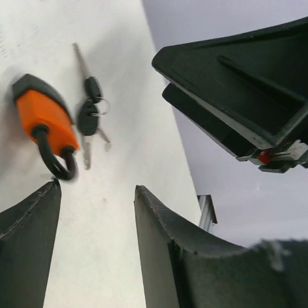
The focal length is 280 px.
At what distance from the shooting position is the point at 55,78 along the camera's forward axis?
206 mm

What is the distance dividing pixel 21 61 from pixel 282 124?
0.160 meters

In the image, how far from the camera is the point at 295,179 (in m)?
0.536

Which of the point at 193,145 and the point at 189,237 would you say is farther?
the point at 193,145

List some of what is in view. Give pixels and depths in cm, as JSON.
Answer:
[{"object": "orange padlock", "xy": [44, 116], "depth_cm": 15.2}, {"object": "keys", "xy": [90, 116], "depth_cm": 23.6}]

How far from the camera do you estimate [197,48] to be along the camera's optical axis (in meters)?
0.154

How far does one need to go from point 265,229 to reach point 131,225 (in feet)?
1.410

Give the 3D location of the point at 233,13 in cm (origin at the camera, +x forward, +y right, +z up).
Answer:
(38.5, 10.1, 18.4)

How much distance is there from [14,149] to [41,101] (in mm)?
39

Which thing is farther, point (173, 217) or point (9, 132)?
point (9, 132)

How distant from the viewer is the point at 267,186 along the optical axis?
1.854ft

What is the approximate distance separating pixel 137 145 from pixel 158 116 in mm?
76

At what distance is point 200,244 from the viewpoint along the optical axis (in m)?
0.073

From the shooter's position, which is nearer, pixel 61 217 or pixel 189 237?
pixel 189 237

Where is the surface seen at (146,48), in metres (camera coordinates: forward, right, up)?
(0.356, -0.010, 0.134)

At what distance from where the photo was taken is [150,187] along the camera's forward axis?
364 millimetres

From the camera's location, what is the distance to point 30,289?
0.090 meters

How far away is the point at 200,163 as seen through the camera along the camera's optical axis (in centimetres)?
57.0
